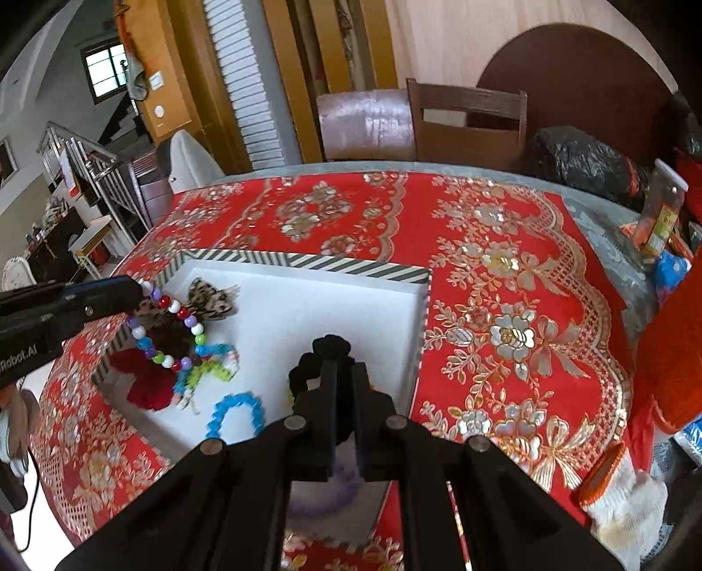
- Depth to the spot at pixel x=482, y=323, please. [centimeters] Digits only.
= 22.6
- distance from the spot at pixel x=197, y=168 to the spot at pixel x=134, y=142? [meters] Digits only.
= 2.962
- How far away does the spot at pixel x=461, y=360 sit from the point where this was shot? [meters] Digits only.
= 0.207
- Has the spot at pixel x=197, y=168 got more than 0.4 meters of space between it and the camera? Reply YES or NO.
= YES.
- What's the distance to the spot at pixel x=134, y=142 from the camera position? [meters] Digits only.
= 2.239
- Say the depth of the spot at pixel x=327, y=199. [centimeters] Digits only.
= 42.4
